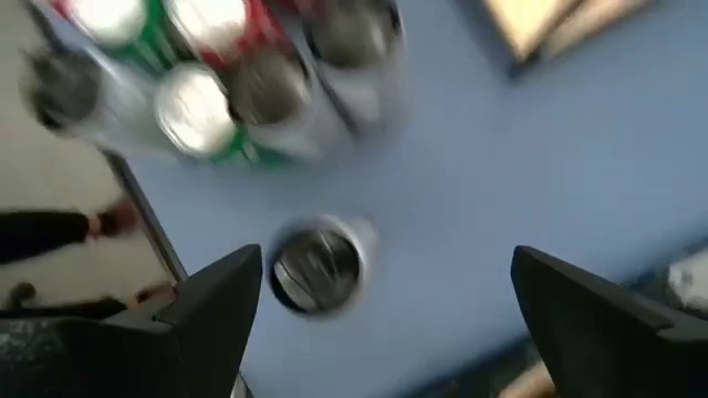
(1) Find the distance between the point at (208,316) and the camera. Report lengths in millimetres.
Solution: 75 millimetres
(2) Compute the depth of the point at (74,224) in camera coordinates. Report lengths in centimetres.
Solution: 107.6 centimetres
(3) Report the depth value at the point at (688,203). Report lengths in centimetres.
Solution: 31.5 centimetres
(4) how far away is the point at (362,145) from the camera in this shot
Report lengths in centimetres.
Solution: 35.6 centimetres
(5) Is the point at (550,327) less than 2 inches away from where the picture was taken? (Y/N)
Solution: N
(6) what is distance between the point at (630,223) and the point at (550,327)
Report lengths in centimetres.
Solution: 30.8 centimetres
